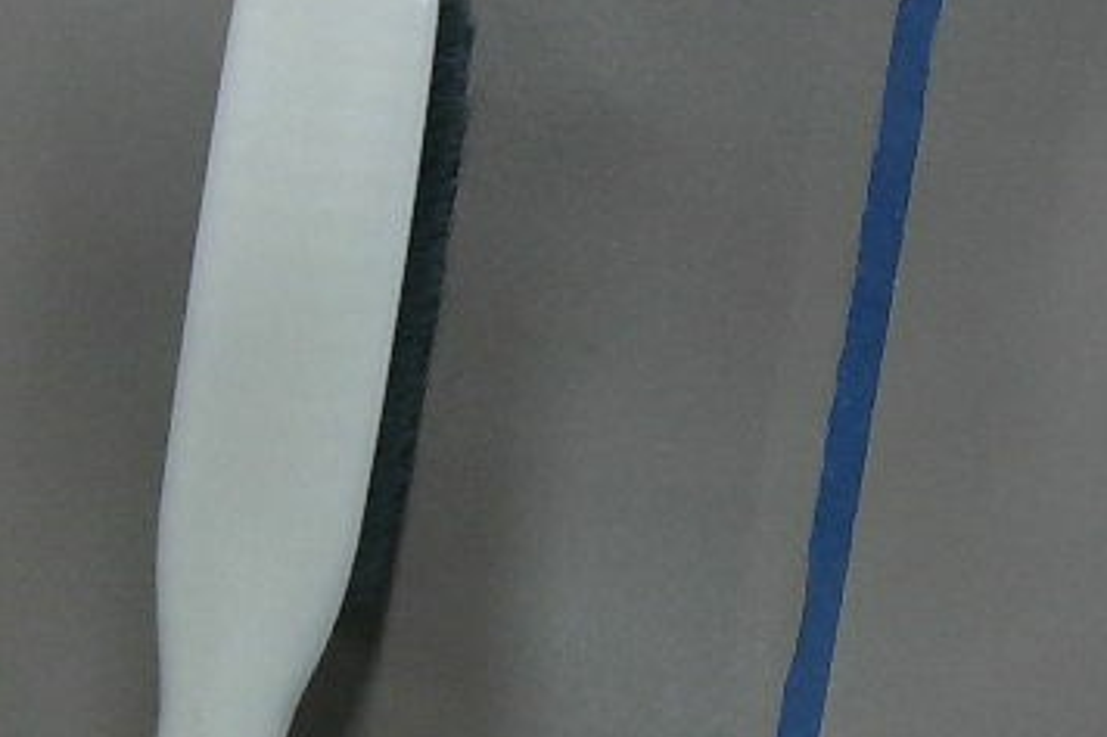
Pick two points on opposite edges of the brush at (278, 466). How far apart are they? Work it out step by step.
True size ≈ 5.5 cm
Opposite edges: (169, 451), (406, 485)
Size in the image = √((406 − 169)² + (485 − 451)²) = 239 px
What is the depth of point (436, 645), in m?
0.333
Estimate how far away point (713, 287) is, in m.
0.333
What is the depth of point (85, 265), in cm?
33.1
